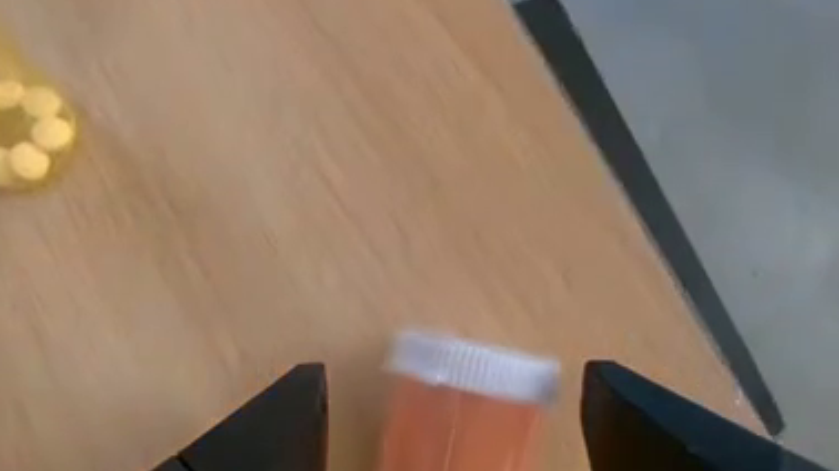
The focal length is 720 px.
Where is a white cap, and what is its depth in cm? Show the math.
Position in the image: (440, 358)
Opposite edges: (394, 351), (555, 383)
Span in the image = √((555 − 394)² + (383 − 351)²) = 164 px
Physical span ≈ 2.7 cm
Depth = focal length × physical span / span in the image = 720 × 2.7 / 164 = 11.9 cm
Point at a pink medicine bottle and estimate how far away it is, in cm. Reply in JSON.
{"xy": [476, 389], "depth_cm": 11.4}
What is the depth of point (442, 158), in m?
0.134
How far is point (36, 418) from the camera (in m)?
0.126
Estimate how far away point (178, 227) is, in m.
0.132
